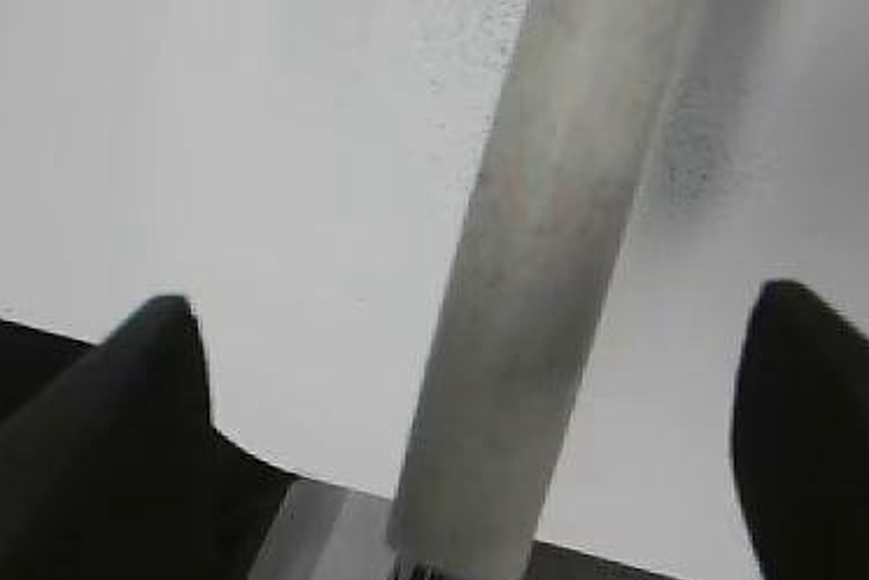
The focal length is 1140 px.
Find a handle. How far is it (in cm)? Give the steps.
Pixel: (585, 119)
Edge pixels: (507, 76), (657, 121)
Size in pixels = sqrt((657 - 507)**2 + (121 - 76)**2) = 157 px
True size ~ 1.8 cm
Distance = focal length * true size / size in pixels = 1140 * 1.8 / 157 = 13.1 cm
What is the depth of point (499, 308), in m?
0.129
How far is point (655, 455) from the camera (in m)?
0.309
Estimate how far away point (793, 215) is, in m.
0.279
